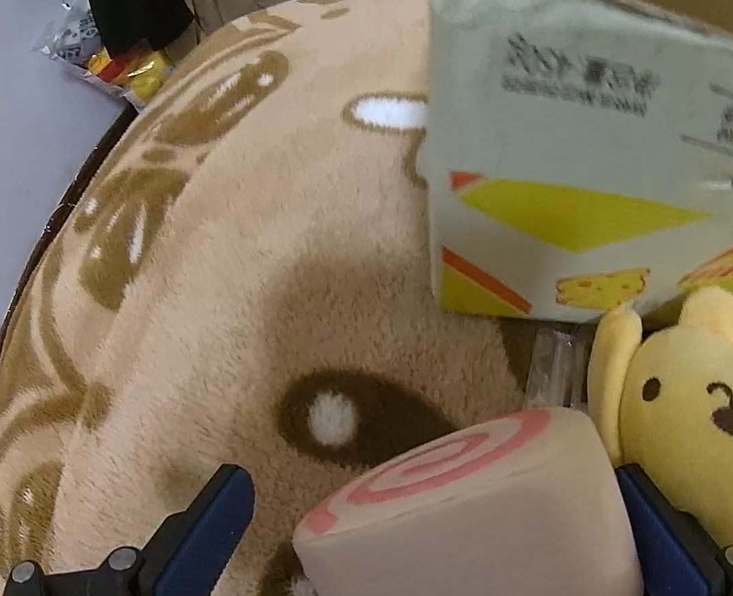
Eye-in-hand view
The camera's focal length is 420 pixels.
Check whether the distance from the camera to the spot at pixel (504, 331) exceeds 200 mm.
no

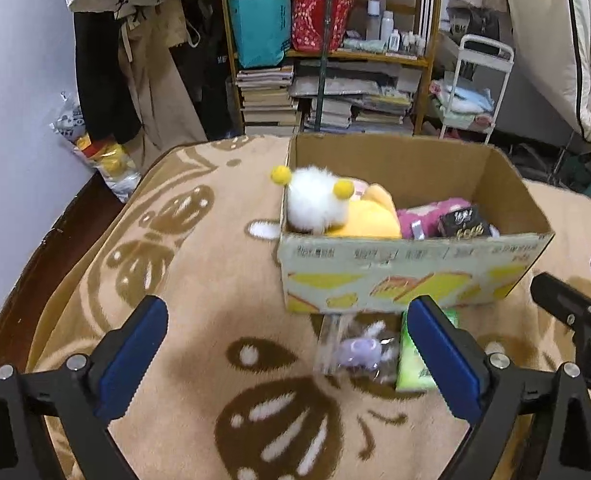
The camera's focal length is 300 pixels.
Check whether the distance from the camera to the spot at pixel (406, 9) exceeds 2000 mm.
no

